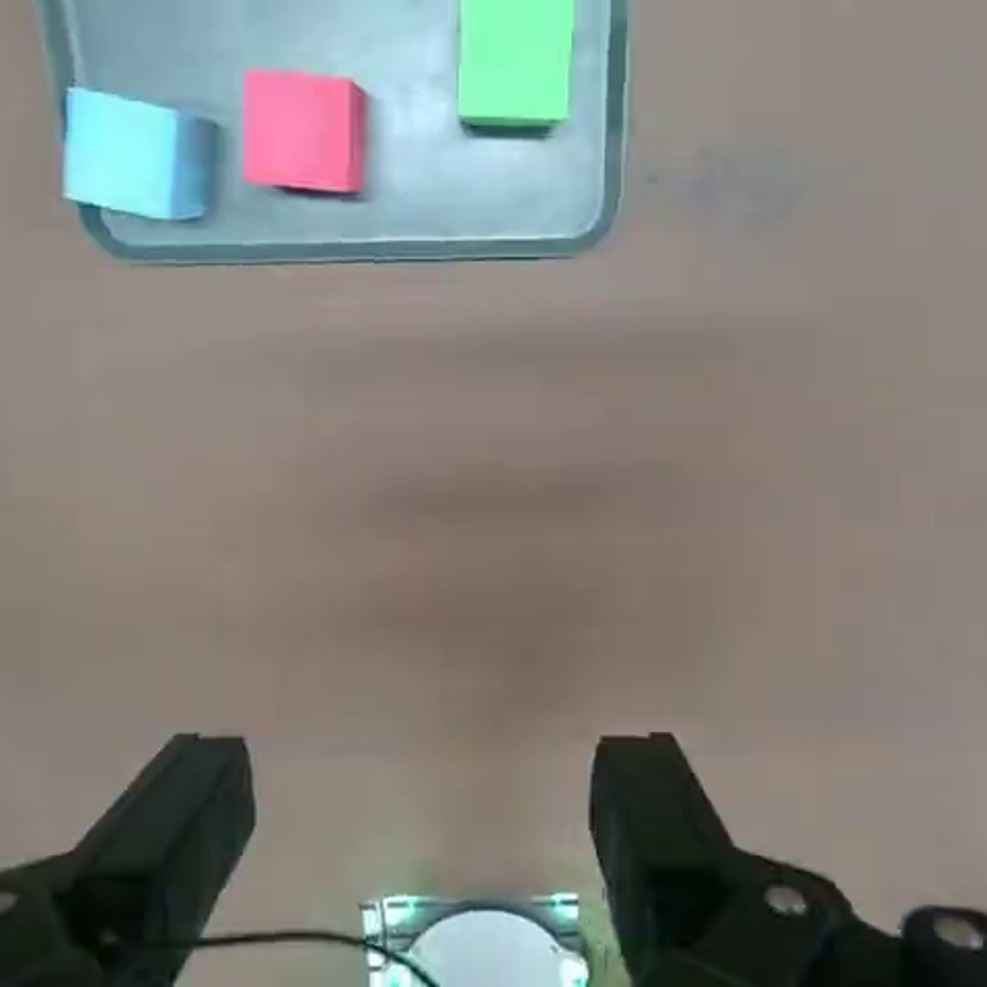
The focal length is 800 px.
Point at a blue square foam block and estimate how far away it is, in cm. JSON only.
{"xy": [136, 155], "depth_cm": 45.0}
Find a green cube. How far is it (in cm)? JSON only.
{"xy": [517, 42], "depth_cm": 42.4}
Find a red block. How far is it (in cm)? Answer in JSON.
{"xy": [305, 122], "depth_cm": 43.9}
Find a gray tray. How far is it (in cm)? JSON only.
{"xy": [453, 194], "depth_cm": 51.1}
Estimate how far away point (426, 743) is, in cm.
66.3
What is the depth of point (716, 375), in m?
0.55
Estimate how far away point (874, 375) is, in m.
0.55
